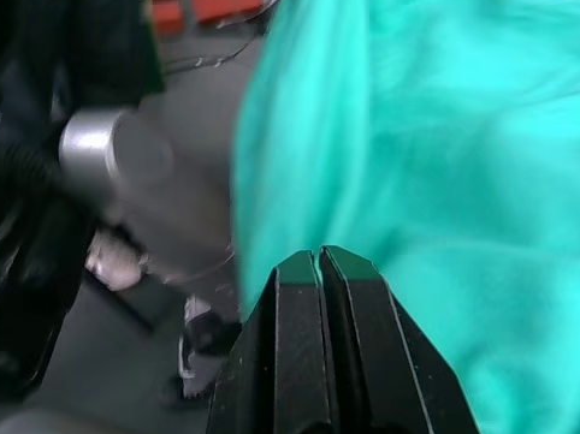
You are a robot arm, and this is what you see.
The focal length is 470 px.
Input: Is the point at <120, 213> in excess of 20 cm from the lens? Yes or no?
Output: Yes.
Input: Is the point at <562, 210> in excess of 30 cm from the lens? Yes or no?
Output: No.
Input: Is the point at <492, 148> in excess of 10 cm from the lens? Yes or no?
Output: Yes.
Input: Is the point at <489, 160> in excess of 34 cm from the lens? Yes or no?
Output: No.
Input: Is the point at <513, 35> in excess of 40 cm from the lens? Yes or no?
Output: No.
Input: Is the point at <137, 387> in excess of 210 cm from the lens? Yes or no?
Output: No.
